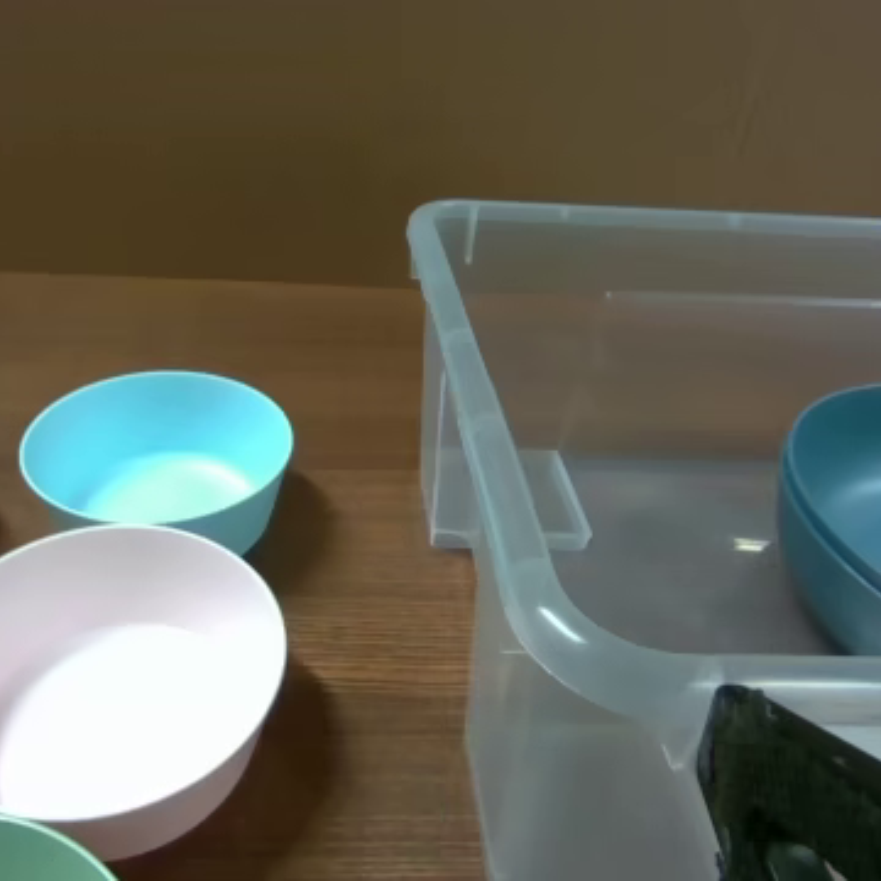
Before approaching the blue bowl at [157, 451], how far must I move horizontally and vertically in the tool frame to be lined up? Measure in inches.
The alignment correction needed for the blue bowl at [157, 451] in the gripper's frame is 3.5 in to the left and 4.6 in down.

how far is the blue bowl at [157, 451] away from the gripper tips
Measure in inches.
Straight-line range from the fingertips to the blue bowl at [157, 451]: 13.3 in.

